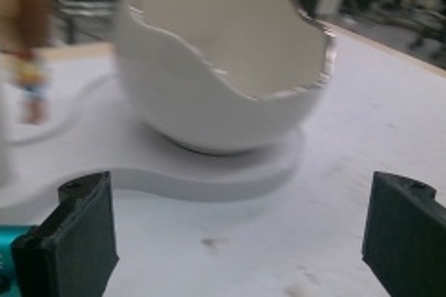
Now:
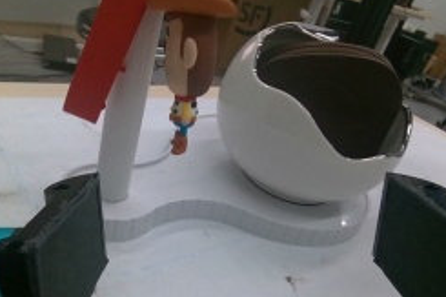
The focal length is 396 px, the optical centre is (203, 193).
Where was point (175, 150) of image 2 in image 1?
[31, 120]
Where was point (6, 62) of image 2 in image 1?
out of view
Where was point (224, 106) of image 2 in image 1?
[118, 59]
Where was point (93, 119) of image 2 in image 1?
out of view
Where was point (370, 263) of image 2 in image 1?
[305, 209]
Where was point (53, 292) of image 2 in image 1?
on the gripper
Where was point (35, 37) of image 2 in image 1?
out of view
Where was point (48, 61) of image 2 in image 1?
out of view
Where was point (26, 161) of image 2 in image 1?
out of view
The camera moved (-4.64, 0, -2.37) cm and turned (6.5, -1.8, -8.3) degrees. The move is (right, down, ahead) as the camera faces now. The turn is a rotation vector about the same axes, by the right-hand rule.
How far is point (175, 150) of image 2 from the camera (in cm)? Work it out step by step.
Match in image 1: (31, 120)
Lens distortion: small
With the camera's turn undone = (31, 120) rotated by (-6.5, 1.8, 8.3) degrees = (57, 144)
Shift in x = 57 − 175 = -118 px
Pixels from centre = 57 − 203 = -146 px
Depth = (focal length × move right − pixels from centre × move ahead) ÷ shift = (396 × (-4.64) − (-146) × (-2.37)) ÷ (-118) = (-1837.44 − 346.02) ÷ (-118) = -2183.46 ÷ (-118) = 18.5 cm
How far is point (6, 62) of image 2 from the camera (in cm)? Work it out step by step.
Match in image 1: out of view, so can't triangulate
Depth ≈ 183.1 cm
